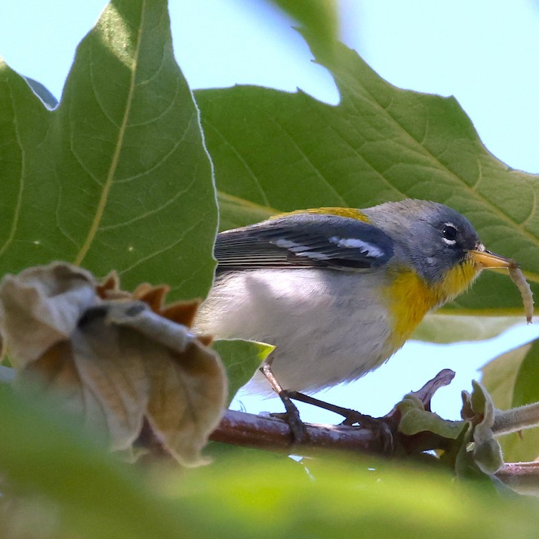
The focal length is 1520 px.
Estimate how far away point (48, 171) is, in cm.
21.1
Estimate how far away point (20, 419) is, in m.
0.13
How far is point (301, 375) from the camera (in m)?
0.36
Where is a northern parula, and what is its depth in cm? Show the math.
Location: (340, 284)
Opposite edges: (195, 321), (514, 262)
Span in pixels = √((514 − 195)² + (321 − 262)²) = 324 px
Real span ≈ 8.1 cm
Distance = focal length × real span ÷ span in pixels = 1520 × 8.1 ÷ 324 = 38.0 cm
